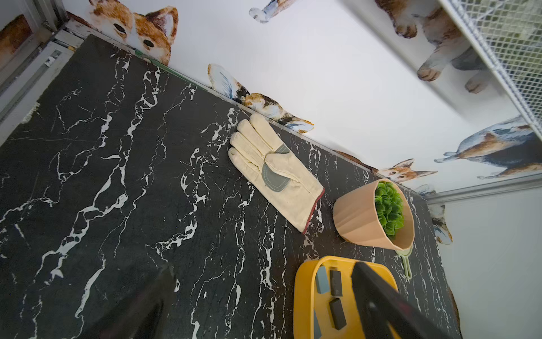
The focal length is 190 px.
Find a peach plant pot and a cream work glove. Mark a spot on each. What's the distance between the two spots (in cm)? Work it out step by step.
Peach plant pot: pixel (358, 225), depth ≈ 39.3 cm
Cream work glove: pixel (262, 158), depth ≈ 40.7 cm
Offset across the image ≈ 23.9 cm
Depth offset = 40.7 - 39.3 = 1.4 cm
Distance = sqrt(offset across the image^2 + depth offset^2) = sqrt(23.9^2 + 1.4^2) = 23.9 cm
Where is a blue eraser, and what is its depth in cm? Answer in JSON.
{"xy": [322, 284], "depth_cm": 38.1}
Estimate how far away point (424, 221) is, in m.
0.701
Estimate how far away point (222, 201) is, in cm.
34.6
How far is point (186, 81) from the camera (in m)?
0.387
